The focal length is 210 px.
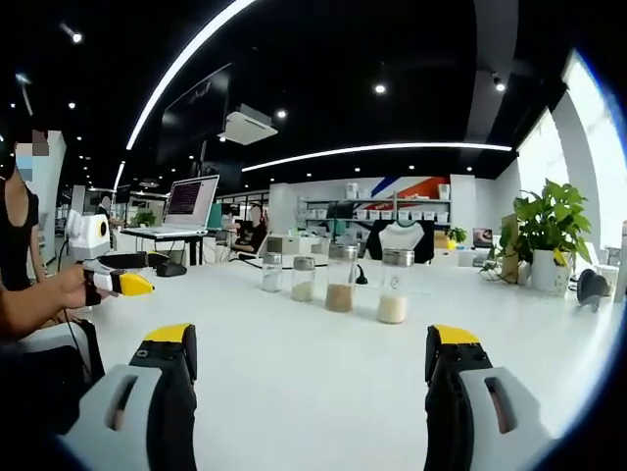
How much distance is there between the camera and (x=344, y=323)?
311mm

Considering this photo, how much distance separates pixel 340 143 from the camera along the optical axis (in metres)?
4.246

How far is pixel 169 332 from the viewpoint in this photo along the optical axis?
3.34 inches

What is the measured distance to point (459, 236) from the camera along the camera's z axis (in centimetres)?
253.5

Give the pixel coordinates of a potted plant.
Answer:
(549, 235)

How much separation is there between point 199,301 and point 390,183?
5.463 metres

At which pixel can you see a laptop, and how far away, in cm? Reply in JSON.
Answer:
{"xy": [187, 207], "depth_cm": 79.5}

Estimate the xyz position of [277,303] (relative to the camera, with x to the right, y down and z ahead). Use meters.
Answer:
(-0.067, 0.134, 0.390)

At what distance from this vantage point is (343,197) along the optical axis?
5634 mm

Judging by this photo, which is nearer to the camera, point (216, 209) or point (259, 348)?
point (259, 348)

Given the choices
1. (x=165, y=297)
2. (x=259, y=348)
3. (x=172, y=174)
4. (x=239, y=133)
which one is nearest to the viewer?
(x=259, y=348)

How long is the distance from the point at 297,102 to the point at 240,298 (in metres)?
3.342

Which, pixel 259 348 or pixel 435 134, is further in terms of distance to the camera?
pixel 435 134

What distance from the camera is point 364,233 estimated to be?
204.57 inches

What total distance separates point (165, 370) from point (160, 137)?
50.16 inches

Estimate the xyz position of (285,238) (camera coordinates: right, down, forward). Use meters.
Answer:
(-0.472, 0.061, 3.746)

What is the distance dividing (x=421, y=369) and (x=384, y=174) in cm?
560.4

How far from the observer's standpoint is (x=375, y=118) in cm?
308.7

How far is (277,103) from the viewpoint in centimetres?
287.3
